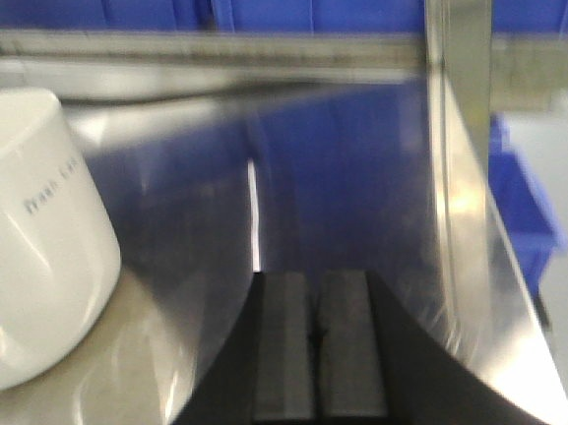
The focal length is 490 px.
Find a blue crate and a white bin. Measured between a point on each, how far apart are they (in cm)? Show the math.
Blue crate: pixel (522, 209), depth ~ 98.7 cm
White bin: pixel (44, 249), depth ~ 23.2 cm
Offset in the image plane ~ 54.8 cm
Depth offset = 98.7 - 23.2 = 75.5 cm
Straight-line distance = sqrt(offset in the image plane**2 + depth offset**2) = sqrt(54.8**2 + 75.5**2) = 93.3 cm
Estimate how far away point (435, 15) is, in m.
0.475
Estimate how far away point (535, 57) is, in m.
0.528
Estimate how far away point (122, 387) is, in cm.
22.6
